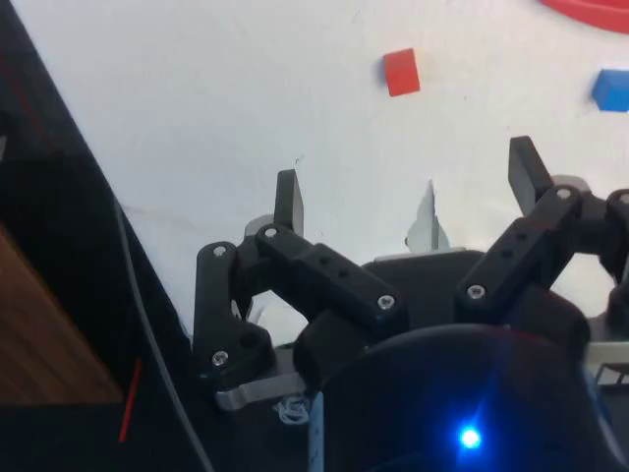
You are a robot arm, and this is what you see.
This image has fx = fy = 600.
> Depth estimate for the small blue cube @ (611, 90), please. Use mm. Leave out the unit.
571
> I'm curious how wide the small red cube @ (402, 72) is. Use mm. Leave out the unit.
29
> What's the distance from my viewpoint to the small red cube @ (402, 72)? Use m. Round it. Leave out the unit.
0.56
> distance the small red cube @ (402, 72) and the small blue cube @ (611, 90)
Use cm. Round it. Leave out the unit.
20
